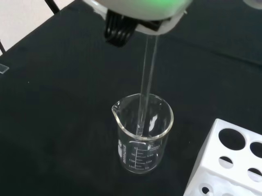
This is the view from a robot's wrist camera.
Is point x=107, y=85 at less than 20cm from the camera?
no
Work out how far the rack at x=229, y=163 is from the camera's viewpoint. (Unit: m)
0.270m or so.
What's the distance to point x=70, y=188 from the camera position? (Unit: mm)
Point x=70, y=188 sits about 330mm away.
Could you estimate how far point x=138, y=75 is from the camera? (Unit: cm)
It's roughly 47.7cm from the lens.
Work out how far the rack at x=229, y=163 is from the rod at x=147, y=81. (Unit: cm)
That's roughly 23.3cm.
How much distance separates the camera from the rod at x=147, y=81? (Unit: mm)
Looks like 465mm.
